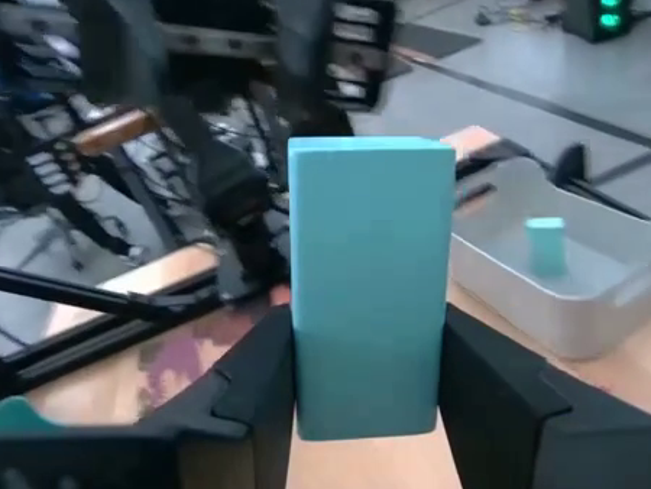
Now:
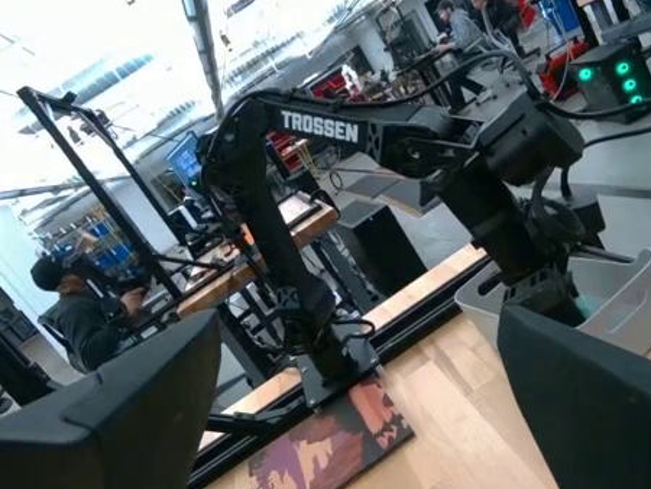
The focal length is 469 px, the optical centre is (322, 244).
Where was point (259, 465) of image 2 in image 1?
[152, 358]
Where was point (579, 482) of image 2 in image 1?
on the gripper
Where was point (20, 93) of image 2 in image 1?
out of view
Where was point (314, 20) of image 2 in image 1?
out of view
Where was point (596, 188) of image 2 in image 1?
[545, 103]
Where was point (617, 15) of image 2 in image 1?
out of view
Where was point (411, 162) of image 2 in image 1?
moved
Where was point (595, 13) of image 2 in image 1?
out of view
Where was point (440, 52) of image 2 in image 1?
out of view
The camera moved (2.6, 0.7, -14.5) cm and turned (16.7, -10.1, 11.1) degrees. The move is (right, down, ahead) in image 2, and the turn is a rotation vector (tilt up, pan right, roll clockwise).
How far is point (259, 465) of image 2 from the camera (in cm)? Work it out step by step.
In image 1: (152, 358)
Lens distortion: small
Corrected for the turn = (152, 358) rotated by (-16.7, 10.1, -11.1) degrees = (266, 536)
Parallax in y = 536 - 465 = 71 px
Pixels from centre = 536 - 244 = 292 px
Depth = (focal length * move down - pixels from centre * move ahead) / parallax = (469 * 0.7 - 292 * (-14.5)) / 71 = (328.3 - (-4234)) / 71 = 4562.3 / 71 = 64.3 cm
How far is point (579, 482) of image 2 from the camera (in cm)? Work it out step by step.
In image 1: it moves with the camera, so can't triangulate
Estimated depth: about 7.9 cm
